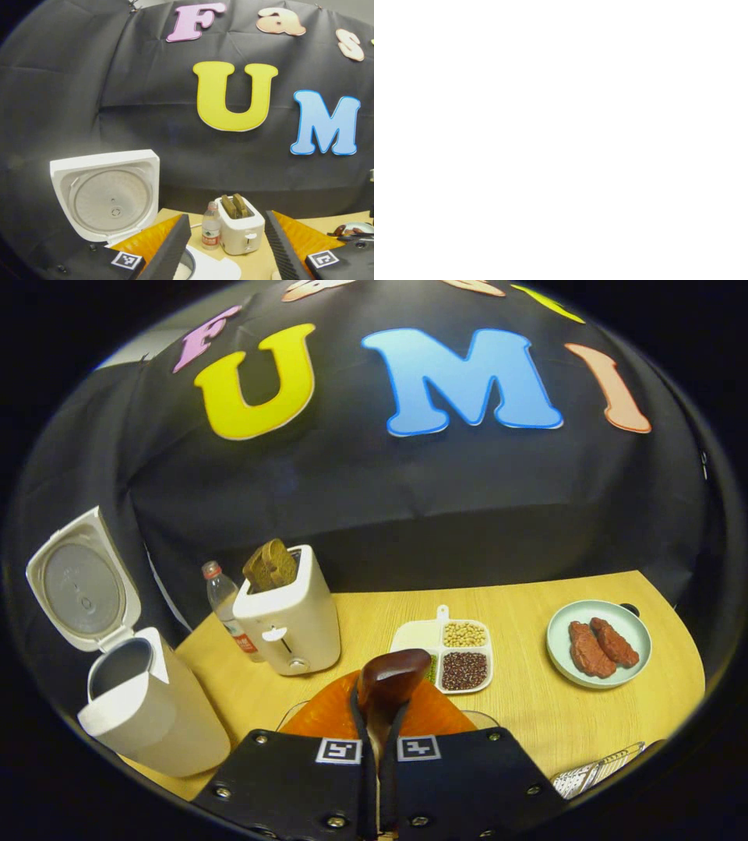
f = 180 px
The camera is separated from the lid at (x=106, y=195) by 0.339m.
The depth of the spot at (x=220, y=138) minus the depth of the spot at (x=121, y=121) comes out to -0.112m.
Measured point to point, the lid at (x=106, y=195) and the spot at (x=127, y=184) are 0.060m apart.
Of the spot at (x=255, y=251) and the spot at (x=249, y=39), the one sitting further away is the spot at (x=249, y=39).
